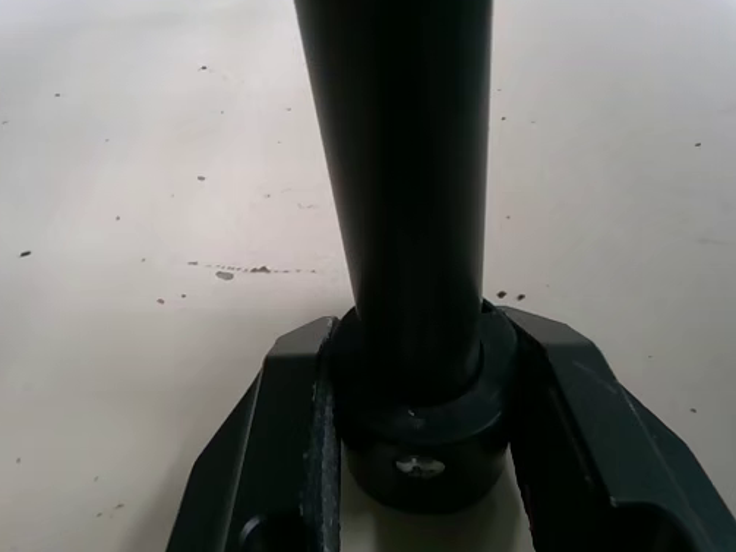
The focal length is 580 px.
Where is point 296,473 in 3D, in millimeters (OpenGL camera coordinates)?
(-8, -21, -61)

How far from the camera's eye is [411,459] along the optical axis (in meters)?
0.077

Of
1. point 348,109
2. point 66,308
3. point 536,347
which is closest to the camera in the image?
point 348,109

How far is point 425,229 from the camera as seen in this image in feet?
0.198

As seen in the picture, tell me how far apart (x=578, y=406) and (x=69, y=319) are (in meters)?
0.108

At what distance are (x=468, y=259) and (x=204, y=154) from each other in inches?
4.51

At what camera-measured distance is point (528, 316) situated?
8.7 centimetres

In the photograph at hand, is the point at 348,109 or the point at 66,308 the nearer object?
the point at 348,109

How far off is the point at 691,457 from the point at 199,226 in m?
0.115

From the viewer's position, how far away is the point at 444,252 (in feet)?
0.206

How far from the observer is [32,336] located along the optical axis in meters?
0.124

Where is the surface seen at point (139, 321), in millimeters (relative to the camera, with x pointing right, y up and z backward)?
(-50, -10, -124)

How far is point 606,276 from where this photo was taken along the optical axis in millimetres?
126

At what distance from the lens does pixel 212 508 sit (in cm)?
6.1

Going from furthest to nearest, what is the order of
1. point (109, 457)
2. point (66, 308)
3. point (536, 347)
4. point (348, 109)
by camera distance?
point (66, 308) → point (109, 457) → point (536, 347) → point (348, 109)

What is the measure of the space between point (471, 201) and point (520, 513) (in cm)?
5.6

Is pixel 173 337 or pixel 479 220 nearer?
pixel 479 220

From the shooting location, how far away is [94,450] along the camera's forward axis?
0.104 m

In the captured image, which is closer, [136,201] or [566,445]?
[566,445]

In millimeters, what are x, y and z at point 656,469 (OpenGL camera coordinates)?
(31, -21, -62)

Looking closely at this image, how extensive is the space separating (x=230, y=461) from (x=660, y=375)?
0.083 meters

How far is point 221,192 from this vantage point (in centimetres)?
14.9

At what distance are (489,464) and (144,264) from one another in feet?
0.303
